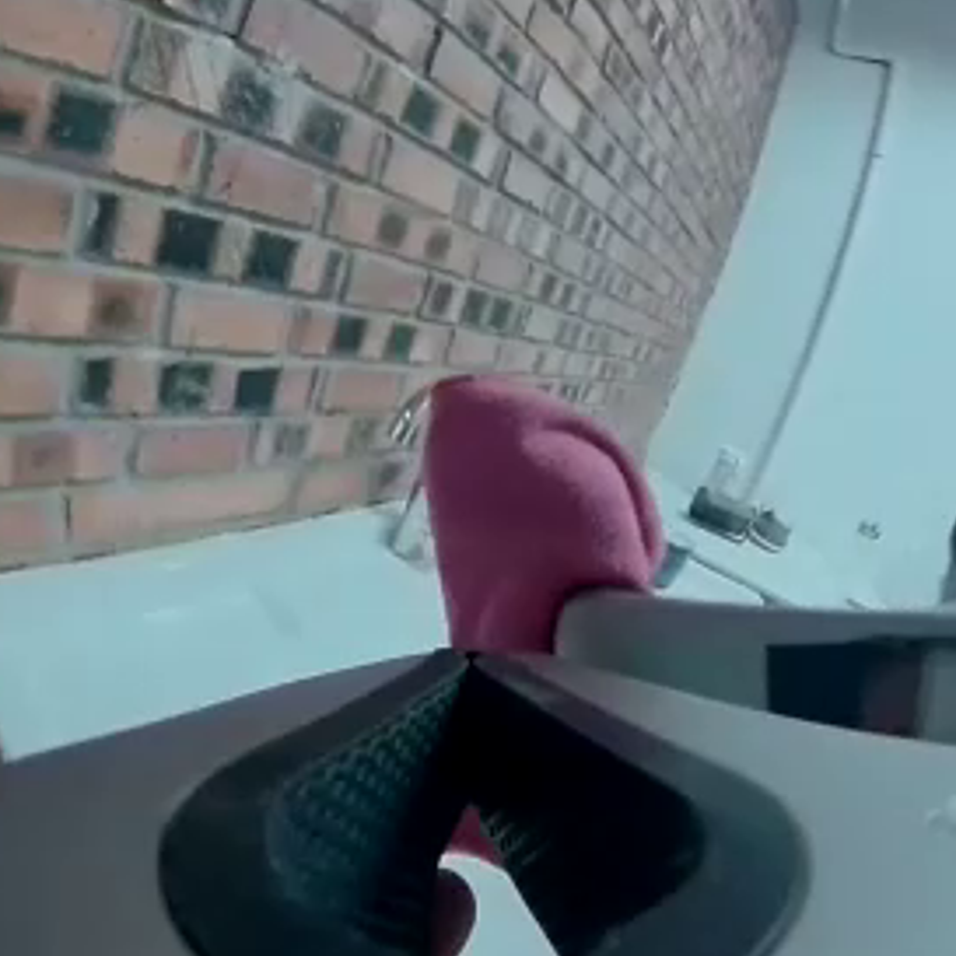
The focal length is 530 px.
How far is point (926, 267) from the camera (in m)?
1.244
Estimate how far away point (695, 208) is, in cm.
118.8
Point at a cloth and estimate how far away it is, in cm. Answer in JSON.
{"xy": [534, 509], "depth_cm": 15.0}
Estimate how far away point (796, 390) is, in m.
1.484
